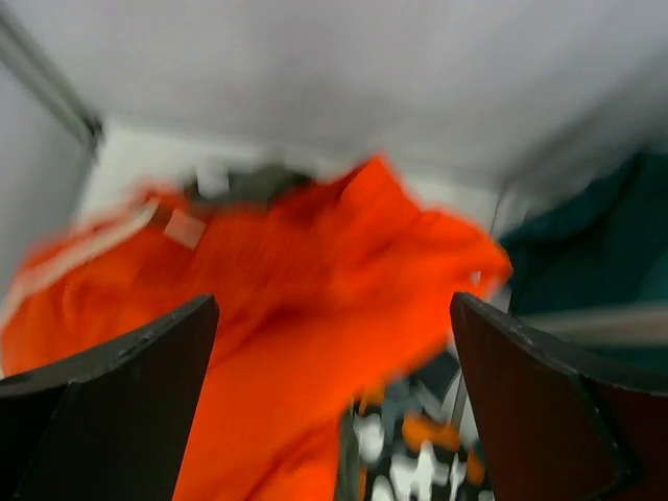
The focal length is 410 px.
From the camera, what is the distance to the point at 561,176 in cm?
48.1

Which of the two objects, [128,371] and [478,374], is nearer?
[128,371]

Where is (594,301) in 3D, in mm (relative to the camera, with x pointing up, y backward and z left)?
(-45, -329, -212)

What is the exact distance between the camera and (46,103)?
0.452m

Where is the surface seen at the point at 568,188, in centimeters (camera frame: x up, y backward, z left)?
(7.2, -50.0, -28.8)

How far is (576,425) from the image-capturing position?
7.0 centimetres

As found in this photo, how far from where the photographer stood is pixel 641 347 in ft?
0.883

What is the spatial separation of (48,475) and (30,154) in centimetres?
49.7

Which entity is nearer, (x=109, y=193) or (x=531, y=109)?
(x=531, y=109)

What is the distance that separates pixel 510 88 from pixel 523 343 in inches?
12.96

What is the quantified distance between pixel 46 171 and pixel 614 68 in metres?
0.582

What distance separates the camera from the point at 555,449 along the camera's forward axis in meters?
0.078

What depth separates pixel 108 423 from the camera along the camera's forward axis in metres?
0.078

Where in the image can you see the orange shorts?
(292, 303)

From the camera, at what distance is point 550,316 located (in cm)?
37.3

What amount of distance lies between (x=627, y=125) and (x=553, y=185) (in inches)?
4.98

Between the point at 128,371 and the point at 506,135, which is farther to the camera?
the point at 506,135

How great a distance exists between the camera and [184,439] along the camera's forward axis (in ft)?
0.377
